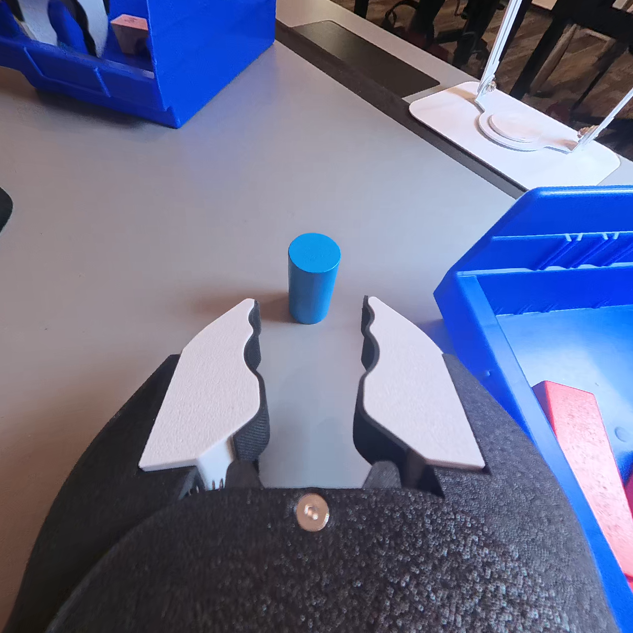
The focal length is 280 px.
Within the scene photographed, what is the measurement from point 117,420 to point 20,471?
140mm

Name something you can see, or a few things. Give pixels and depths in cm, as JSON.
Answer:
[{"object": "grey table", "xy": [125, 210], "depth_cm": 23.7}, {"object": "red block", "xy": [581, 452], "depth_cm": 15.1}]

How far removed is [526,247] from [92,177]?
1.145ft

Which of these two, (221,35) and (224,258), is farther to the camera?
(221,35)

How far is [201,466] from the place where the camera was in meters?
0.061

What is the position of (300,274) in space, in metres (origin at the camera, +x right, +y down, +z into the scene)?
(-0.009, -0.023, 0.151)

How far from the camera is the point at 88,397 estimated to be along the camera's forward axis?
163mm

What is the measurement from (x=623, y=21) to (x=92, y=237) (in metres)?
1.761

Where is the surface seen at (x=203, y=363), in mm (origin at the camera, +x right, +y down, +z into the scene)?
(-36, 15, 87)

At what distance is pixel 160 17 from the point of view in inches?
8.75

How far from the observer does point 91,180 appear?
249 millimetres

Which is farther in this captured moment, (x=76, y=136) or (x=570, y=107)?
(x=570, y=107)

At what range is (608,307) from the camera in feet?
0.756

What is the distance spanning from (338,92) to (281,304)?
1.093ft

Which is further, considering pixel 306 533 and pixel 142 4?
pixel 142 4

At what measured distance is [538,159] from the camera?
323 mm

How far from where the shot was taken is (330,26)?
1.554ft

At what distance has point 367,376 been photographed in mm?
83
